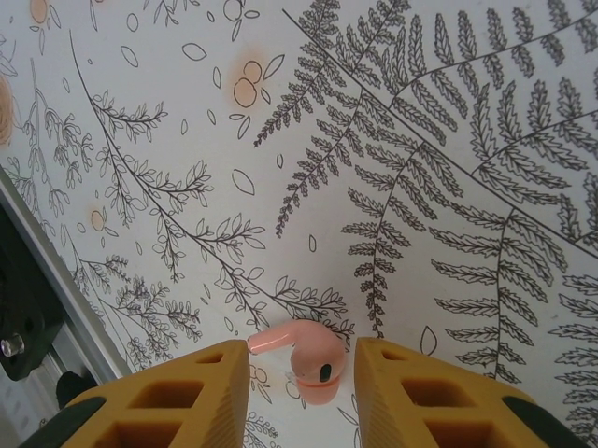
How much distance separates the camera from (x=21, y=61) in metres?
0.17

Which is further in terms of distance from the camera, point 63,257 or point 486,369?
point 63,257

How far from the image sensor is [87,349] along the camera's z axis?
0.18 metres

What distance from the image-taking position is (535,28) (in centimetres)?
7.3

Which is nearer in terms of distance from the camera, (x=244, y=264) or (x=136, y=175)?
(x=244, y=264)

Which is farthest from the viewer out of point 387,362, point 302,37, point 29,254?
point 29,254

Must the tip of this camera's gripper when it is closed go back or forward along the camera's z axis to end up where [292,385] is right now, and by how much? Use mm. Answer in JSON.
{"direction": "forward", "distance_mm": 25}

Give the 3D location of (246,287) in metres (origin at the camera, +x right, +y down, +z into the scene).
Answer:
(-0.018, 0.021, 0.122)

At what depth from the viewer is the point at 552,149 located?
7.5 centimetres

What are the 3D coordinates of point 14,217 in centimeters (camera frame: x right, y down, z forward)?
(-15.5, -0.3, 19.8)

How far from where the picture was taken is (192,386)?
0.234 feet

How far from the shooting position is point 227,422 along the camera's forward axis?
7.0 centimetres

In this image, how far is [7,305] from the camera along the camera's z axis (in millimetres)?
195

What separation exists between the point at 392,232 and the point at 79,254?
14.8 centimetres

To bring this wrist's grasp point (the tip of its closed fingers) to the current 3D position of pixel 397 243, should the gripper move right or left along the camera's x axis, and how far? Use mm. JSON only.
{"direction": "right", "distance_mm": 24}

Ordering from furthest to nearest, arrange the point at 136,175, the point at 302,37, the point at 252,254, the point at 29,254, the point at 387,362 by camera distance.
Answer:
1. the point at 29,254
2. the point at 136,175
3. the point at 252,254
4. the point at 302,37
5. the point at 387,362

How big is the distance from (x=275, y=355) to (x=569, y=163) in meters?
0.10

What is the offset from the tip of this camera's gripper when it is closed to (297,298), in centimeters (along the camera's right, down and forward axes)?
(-0.1, -1.1, 1.9)

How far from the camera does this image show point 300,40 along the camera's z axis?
0.10 metres

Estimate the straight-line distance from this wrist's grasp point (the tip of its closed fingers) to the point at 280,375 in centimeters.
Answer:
3.2

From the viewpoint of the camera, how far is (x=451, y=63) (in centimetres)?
8.2

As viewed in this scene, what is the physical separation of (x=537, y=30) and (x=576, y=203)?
3.6cm

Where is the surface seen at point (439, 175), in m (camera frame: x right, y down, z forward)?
(0.033, -0.011, 0.087)

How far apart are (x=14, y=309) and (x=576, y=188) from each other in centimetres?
24.4

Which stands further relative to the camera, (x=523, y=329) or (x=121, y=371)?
(x=121, y=371)

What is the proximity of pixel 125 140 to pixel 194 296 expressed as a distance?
0.07m

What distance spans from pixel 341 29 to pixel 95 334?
17.1cm
